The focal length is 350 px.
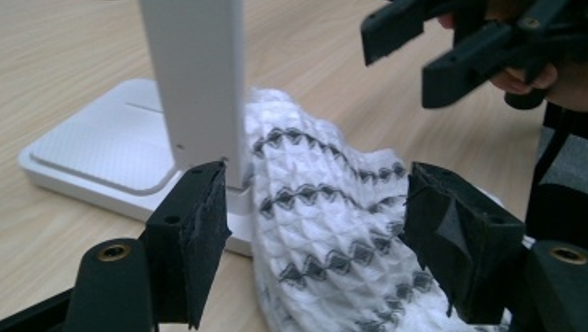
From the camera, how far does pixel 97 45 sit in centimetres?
35.2

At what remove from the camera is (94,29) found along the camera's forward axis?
1.236 ft

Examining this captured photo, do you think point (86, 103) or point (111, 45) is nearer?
point (86, 103)

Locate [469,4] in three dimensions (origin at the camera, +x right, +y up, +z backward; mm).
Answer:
(98, 90, -197)

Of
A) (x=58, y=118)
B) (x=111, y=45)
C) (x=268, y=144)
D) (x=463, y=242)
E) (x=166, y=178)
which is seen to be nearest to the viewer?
(x=463, y=242)

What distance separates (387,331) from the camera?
5.62 inches

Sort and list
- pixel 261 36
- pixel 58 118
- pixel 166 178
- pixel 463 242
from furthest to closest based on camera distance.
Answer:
pixel 261 36, pixel 58 118, pixel 166 178, pixel 463 242

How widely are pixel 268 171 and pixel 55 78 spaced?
250mm

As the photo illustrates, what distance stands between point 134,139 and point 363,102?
193 mm

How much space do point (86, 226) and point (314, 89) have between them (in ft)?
0.71

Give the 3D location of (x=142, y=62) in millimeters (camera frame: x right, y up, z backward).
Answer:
(-146, 100, -335)

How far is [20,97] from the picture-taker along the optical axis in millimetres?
279

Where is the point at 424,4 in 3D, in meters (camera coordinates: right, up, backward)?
(0.071, 0.088, -0.192)

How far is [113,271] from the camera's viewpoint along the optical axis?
2.35 inches

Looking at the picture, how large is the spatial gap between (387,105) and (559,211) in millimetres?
180

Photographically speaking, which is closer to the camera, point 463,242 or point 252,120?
point 463,242

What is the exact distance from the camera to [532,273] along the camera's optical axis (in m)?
0.06

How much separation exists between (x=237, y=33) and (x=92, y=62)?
0.885 feet

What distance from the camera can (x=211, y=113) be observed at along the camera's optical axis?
0.15 m

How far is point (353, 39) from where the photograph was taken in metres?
0.41

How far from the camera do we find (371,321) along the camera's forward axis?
0.472ft

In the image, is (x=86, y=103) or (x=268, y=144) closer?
(x=268, y=144)

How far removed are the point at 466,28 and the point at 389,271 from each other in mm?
152
